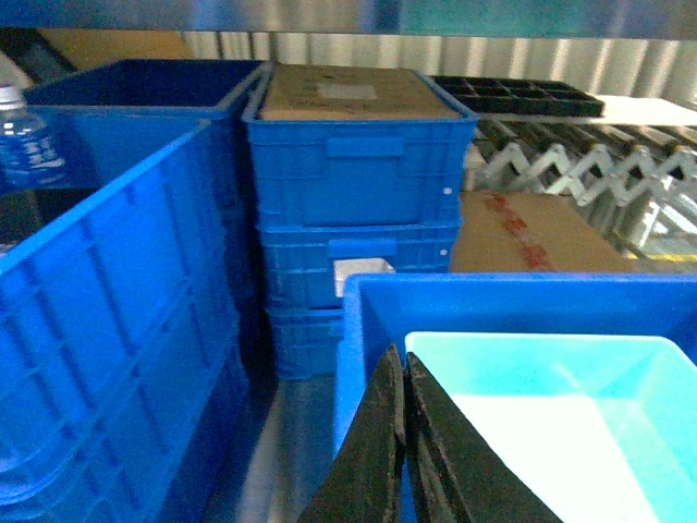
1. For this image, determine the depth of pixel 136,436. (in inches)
17.1 inches.
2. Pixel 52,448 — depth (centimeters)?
32.2 centimeters.
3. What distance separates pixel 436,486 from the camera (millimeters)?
77 millimeters.
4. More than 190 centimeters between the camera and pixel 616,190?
No.
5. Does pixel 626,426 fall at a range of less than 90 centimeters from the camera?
Yes.
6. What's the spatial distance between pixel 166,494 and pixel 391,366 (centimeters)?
51.3 centimeters.
